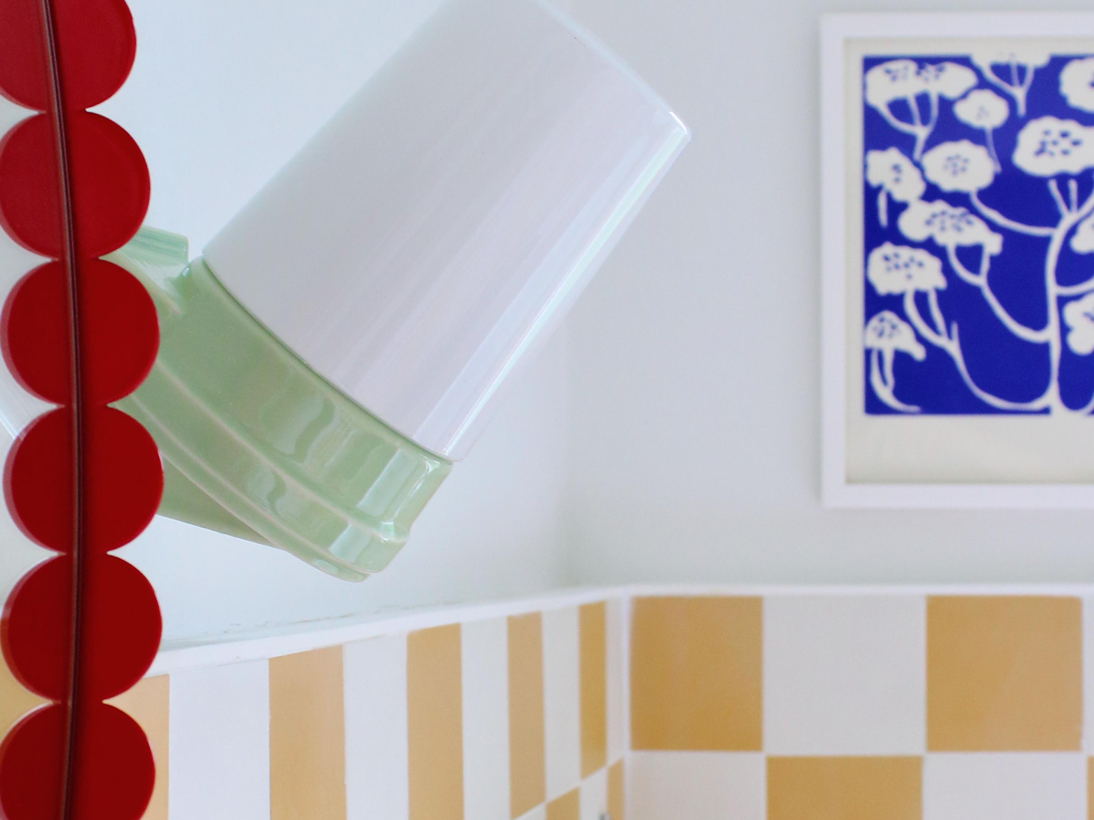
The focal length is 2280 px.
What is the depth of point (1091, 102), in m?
1.311
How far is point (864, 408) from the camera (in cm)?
132.8
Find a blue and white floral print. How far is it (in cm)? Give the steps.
Location: (1003, 234)
Edges: (998, 55), (1003, 410)
Size in the image = √((1003 - 998)² + (410 - 55)²) = 355 px
Real size ≈ 20.5 cm
Distance = focal length · real size / size in the image = 2280 · 20.5 / 355 = 131.7 cm
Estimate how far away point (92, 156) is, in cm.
50.8
